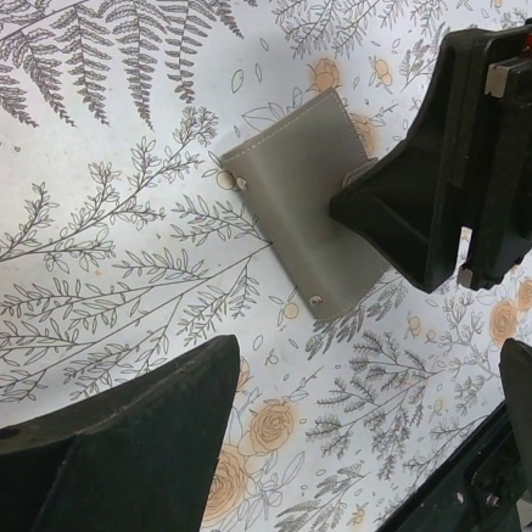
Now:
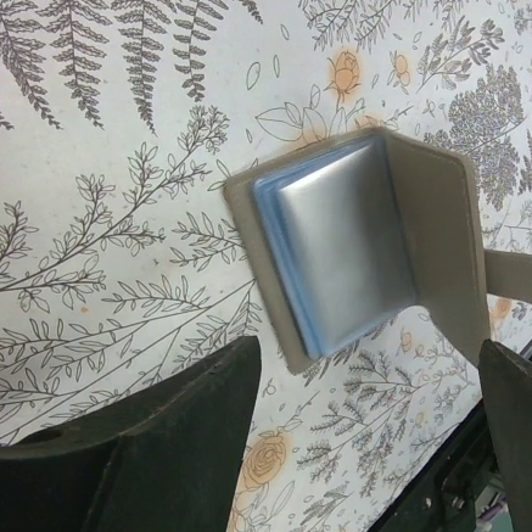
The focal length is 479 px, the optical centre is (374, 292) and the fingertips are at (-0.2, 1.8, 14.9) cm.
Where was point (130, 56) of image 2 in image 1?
[130, 69]
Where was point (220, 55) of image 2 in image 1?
[207, 65]
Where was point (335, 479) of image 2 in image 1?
[348, 456]
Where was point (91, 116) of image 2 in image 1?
[99, 116]
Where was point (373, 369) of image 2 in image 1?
[380, 350]
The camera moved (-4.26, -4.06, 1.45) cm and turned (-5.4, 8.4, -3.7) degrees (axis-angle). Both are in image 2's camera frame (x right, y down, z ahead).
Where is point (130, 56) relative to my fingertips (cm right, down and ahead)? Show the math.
Same point in image 1: (130, 69)
Lens distortion: small
Without the rotation = (130, 69) rotated by (5.4, -8.4, 3.7) degrees = (36, -34)
Shift in x = 36 - 130 = -94 px
Pixels from centre = 36 - 374 = -338 px
Depth = (focal length * move right - pixels from centre * move ahead) / shift = (479 * (-4.26) - (-338) * 1.45) / (-94) = (-2040.54 - (-490.1)) / (-94) = -1550.44 / (-94) = 16.5 cm
Right of the camera ≈ -8.5 cm
Down from the camera ≈ -8.3 cm
Offset = (right, down, depth) - fingertips = (-8.5, -8.3, 16.5) - (-0.2, 1.8, 14.9) = (-8.3, -10.1, 1.6) cm
Between the fingers? no
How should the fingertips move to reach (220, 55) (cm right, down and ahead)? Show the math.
Same point in image 1: (207, 65)
Lens distortion: small
Without the rotation = (207, 65) rotated by (5.4, -8.4, 3.7) degrees = (130, -25)
Shift in x = 130 - 220 = -90 px
Pixels from centre = 130 - 374 = -244 px
Depth = (focal length * move right - pixels from centre * move ahead) / shift = (479 * (-4.26) - (-244) * 1.45) / (-90) = (-2040.54 - (-353.8)) / (-90) = -1686.74 / (-90) = 18.7 cm
Right of the camera = (x - centre x) * depth / focal length = (220 - 374) * 18.7 / 479 = -6.0 cm
Down from the camera = (y - centre y) * depth / focal length = (55 - 292) * 18.7 / 479 = -9.3 cm
Offset = (right, down, depth) - fingertips = (-6.0, -9.3, 18.7) - (-0.2, 1.8, 14.9) = (-5.8, -11.1, 3.8) cm
Between the fingers? no
